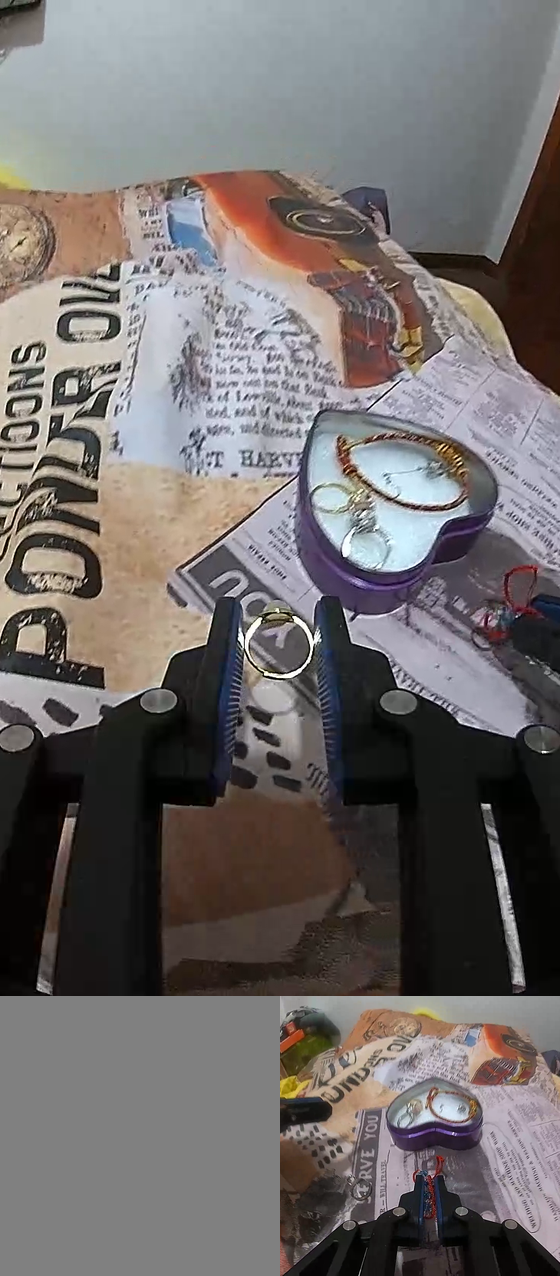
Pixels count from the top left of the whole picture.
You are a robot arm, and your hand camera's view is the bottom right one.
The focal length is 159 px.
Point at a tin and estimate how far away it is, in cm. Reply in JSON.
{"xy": [436, 1139], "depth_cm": 15.8}
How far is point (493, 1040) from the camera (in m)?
0.437
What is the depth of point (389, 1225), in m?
0.066
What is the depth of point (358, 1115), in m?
0.203
